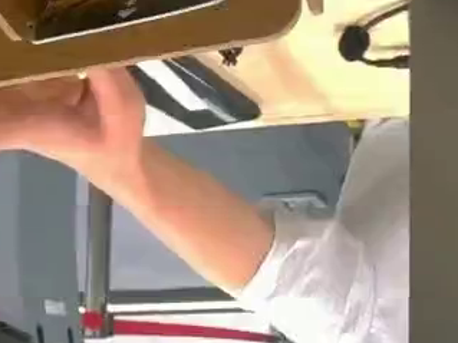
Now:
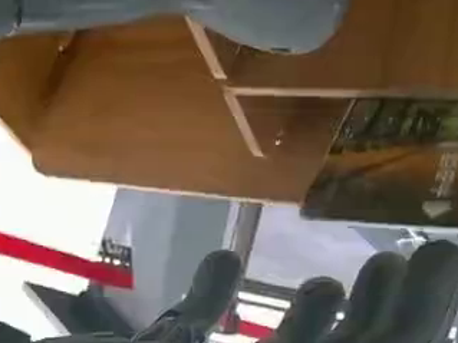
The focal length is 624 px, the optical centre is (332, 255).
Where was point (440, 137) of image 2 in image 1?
out of view
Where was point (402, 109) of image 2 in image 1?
out of view
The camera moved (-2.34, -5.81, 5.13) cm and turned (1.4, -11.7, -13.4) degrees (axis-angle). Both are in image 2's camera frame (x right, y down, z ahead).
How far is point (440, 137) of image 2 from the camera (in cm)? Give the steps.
Match in image 1: out of view, so can't triangulate
Depth ≈ 13.2 cm
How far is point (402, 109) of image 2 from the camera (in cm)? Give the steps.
Match in image 1: out of view, so can't triangulate
Depth ≈ 14.1 cm
